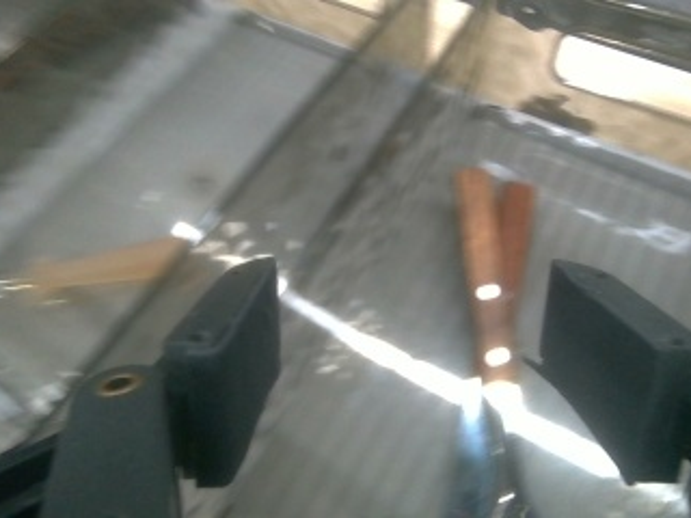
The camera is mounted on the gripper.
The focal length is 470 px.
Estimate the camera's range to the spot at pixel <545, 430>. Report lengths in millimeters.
Roughly 187 millimeters
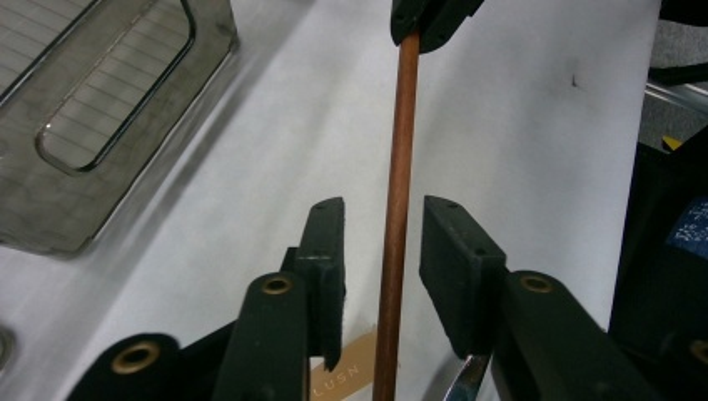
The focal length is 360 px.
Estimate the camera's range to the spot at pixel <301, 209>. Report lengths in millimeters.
Roughly 182 millimeters
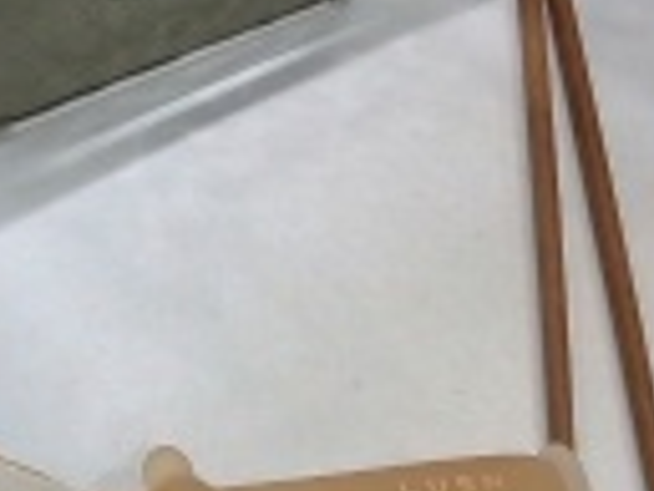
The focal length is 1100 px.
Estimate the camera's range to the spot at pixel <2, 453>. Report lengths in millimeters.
Roughly 194 millimeters
